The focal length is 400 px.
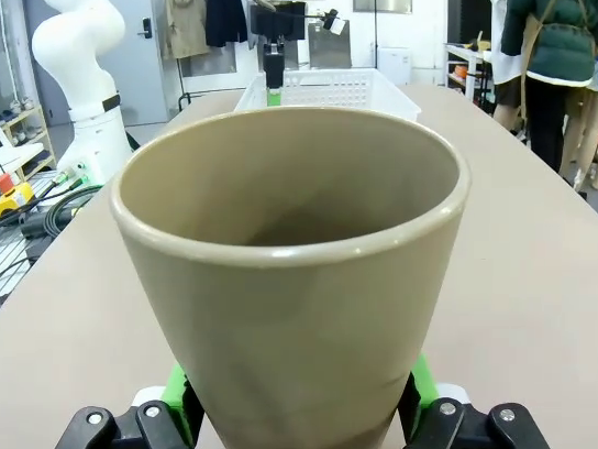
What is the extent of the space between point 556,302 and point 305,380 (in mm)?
263

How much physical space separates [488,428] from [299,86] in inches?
25.23

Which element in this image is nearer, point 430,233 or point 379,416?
point 430,233

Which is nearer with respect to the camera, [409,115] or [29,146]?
[409,115]

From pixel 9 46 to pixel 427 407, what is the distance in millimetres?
3895

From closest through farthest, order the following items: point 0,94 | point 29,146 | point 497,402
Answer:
point 497,402 < point 29,146 < point 0,94

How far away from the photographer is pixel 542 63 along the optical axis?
133.4 cm

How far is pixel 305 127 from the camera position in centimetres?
12.3

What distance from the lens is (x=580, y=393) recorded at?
18.5cm

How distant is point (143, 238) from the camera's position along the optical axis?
6.5cm

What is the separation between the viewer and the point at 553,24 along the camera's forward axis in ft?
4.14

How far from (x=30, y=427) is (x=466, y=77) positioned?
288.8 centimetres

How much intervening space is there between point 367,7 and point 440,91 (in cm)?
312.9

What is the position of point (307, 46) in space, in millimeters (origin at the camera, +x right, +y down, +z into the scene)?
(78, -1725, 3612)

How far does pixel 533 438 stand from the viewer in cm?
7.6

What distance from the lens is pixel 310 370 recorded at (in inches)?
2.96

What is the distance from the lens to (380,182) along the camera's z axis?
0.12 meters

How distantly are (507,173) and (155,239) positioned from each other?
18.75 inches

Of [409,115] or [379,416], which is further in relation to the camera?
[409,115]

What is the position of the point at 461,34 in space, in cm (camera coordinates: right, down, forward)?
(158.5, -187.6, 339.1)

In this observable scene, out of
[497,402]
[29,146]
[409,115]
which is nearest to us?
[497,402]

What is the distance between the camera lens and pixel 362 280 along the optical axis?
63 millimetres

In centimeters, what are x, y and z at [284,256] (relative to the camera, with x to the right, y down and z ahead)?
(-0.2, 0.5, 6.0)
